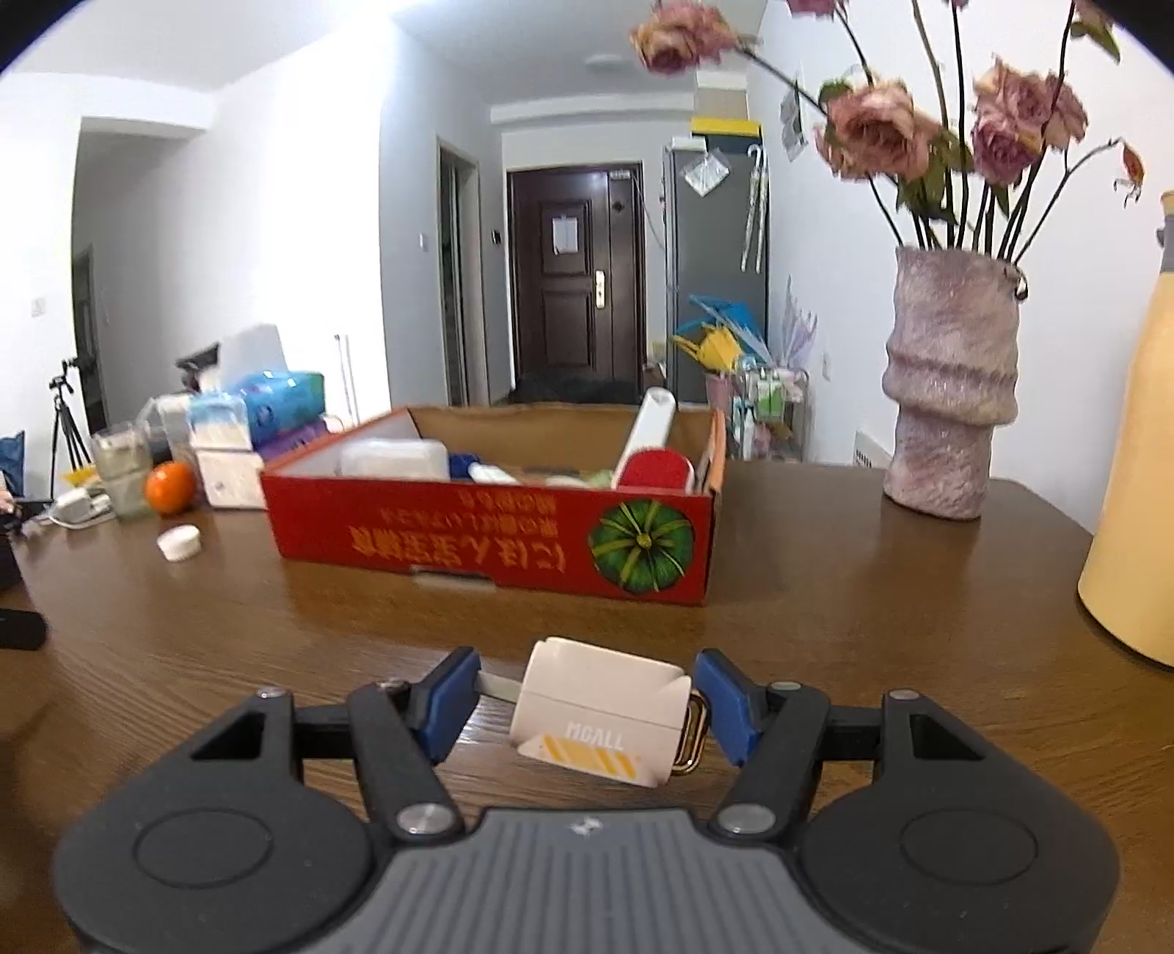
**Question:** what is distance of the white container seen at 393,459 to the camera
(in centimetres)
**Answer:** Approximately 41.0 centimetres.

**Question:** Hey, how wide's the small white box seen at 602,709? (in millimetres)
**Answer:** Approximately 39 millimetres.

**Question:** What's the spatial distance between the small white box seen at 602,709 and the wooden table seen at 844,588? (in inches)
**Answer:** Approximately 10.2 inches.

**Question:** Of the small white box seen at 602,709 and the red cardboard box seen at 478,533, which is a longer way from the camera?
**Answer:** The red cardboard box.

